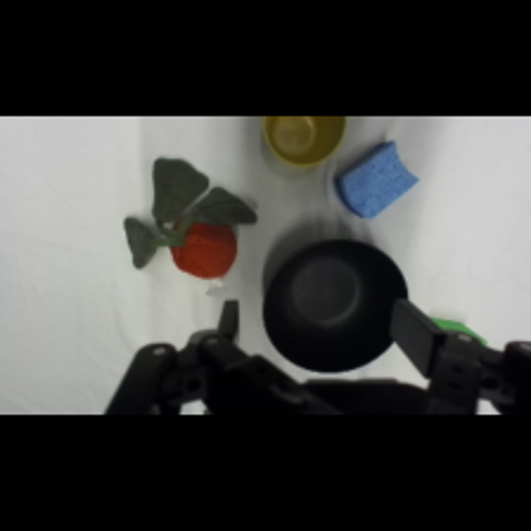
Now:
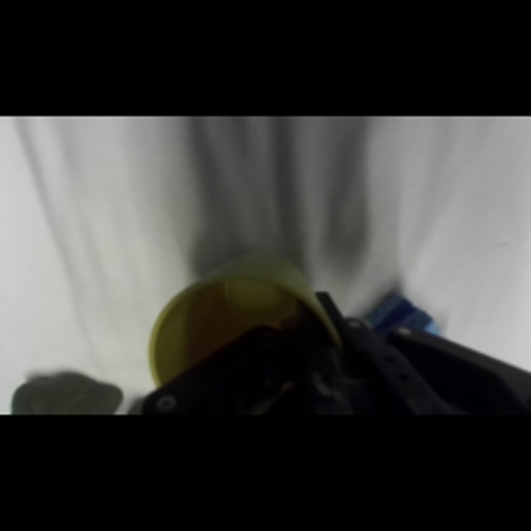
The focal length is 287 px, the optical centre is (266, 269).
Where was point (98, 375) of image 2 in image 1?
[199, 166]
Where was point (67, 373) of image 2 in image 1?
[182, 161]
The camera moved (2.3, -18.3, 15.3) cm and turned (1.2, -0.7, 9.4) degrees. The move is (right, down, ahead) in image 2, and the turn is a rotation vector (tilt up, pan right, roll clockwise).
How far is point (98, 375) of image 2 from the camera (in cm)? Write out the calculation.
In image 1: (199, 166)
Lens distortion: small
Corrected for the turn = (199, 166) rotated by (-1.2, 0.7, -9.4) degrees = (188, 185)
Disparity in y = 185 - 375 = -190 px
Pixels from centre = 185 - 269 = -84 px
Depth = (focal length * move down - pixels from centre * move ahead) / disparity = (287 * (-18.3) - (-84) * 15.3) / (-190) = (-5252.1 - (-1285.2)) / (-190) = -3966.9 / (-190) = 20.9 cm
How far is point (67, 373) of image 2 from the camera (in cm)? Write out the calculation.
In image 1: (182, 161)
Lens distortion: small
Corrected for the turn = (182, 161) rotated by (-1.2, 0.7, -9.4) degrees = (171, 183)
Disparity in y = 183 - 373 = -190 px
Pixels from centre = 183 - 269 = -86 px
Depth = (focal length * move down - pixels from centre * move ahead) / disparity = (287 * (-18.3) - (-86) * 15.3) / (-190) = (-5252.1 - (-1315.8)) / (-190) = -3936.3 / (-190) = 20.7 cm
